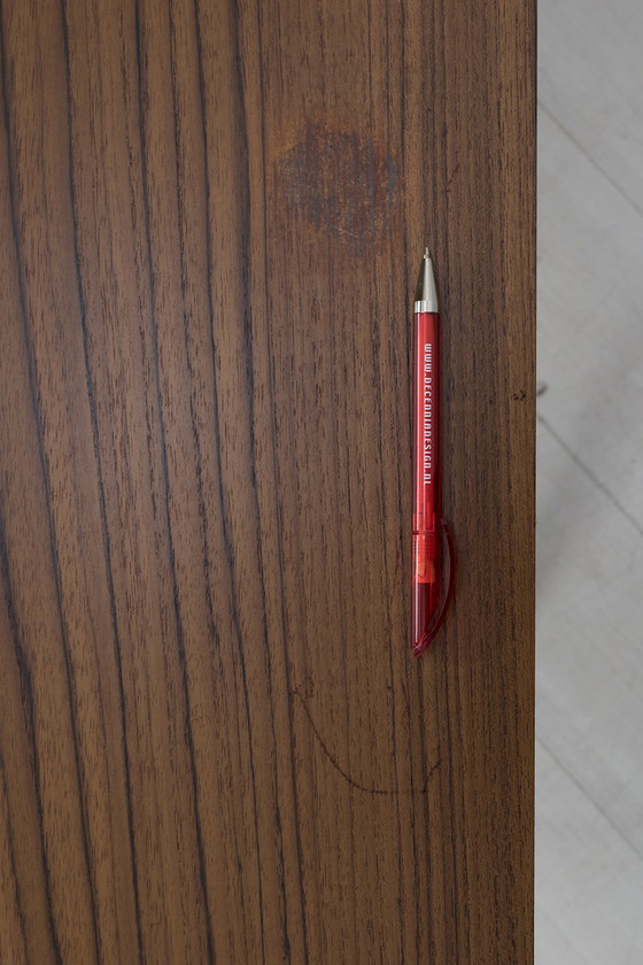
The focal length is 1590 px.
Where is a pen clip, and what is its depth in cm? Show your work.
Pixel: (446, 597)
Edges: (420, 656), (448, 524)
Size in pixels = √((448 - 420)² + (656 - 524)²) = 135 px
Real size ≈ 4.8 cm
Distance = focal length × real size / size in pixels = 1590 × 4.8 / 135 = 56.5 cm
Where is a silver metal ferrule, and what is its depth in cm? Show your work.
Pixel: (426, 287)
Edges: (425, 310), (427, 248)
Size in pixels = √((427 - 425)² + (310 - 248)²) = 62 px
Real size ≈ 2.2 cm
Distance = focal length × real size / size in pixels = 1590 × 2.2 / 62 = 56.4 cm
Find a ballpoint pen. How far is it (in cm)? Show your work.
Pixel: (428, 469)
Edges: (425, 252), (425, 648)
Size in pixels = 648 - 252 = 396 px
Real size ≈ 13.9 cm
Distance = focal length × real size / size in pixels = 1590 × 13.9 / 396 = 55.8 cm
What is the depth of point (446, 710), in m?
0.57
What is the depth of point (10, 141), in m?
0.56
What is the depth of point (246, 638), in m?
0.57
